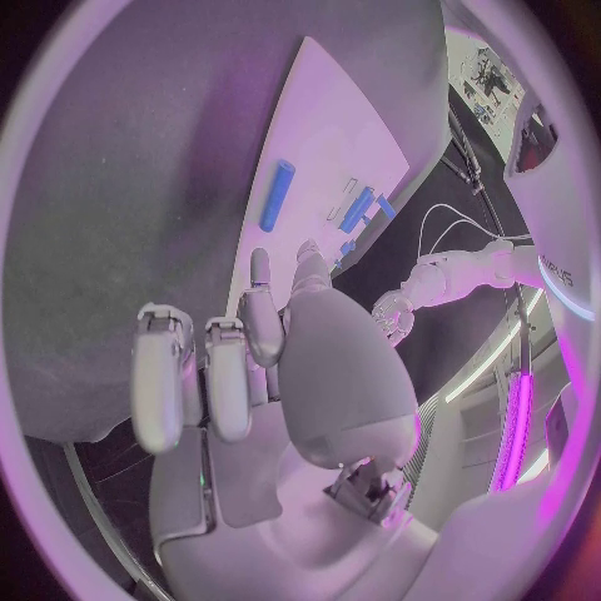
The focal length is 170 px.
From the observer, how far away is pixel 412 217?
24.41 inches

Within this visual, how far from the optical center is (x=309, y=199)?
0.171 m

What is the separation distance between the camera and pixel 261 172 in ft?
0.360

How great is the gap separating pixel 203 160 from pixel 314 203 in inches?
5.17

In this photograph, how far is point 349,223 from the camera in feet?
0.743

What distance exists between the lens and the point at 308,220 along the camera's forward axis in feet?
0.668

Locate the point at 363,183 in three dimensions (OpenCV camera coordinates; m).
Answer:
(0.088, -0.118, 0.186)

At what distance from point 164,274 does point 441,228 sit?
0.896 metres

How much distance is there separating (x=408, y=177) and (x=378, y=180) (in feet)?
0.728

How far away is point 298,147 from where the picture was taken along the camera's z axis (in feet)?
0.363

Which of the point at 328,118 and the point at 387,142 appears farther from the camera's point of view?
the point at 387,142

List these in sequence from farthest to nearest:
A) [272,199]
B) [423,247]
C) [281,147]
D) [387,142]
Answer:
1. [423,247]
2. [387,142]
3. [272,199]
4. [281,147]

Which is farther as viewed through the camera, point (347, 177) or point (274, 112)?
point (347, 177)

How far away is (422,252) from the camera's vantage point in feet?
2.085

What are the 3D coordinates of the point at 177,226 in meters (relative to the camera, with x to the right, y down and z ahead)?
(-0.081, -0.041, 0.097)

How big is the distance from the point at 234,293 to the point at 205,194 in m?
0.133

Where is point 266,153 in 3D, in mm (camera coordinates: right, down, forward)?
(-20, -81, 100)

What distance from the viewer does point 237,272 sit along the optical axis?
188mm

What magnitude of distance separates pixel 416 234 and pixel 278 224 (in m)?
0.750

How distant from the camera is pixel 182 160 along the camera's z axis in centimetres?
7.0

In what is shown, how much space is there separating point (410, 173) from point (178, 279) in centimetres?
51.5

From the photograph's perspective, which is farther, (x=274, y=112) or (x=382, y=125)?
(x=382, y=125)

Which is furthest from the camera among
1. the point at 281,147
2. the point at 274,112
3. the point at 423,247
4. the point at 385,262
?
the point at 385,262
